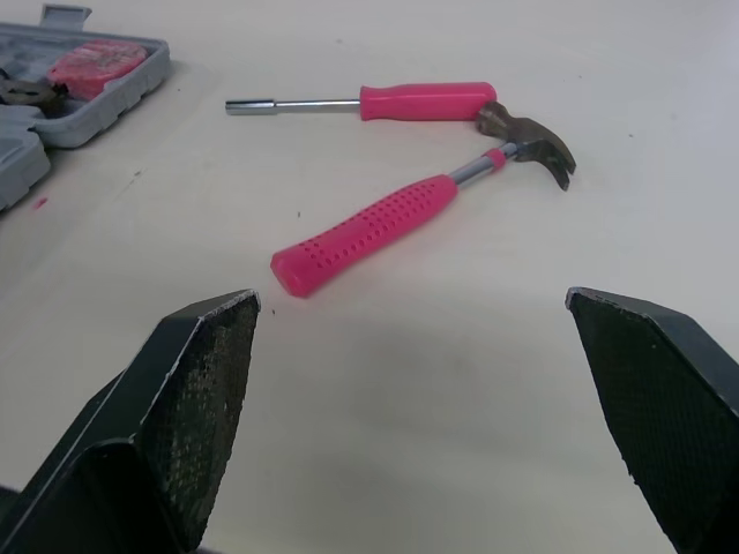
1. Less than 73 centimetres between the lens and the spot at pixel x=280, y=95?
Yes
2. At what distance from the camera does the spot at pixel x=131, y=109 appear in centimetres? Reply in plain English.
About 30.1 centimetres from the camera.
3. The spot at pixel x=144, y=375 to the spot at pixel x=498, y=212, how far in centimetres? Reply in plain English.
19.5 centimetres
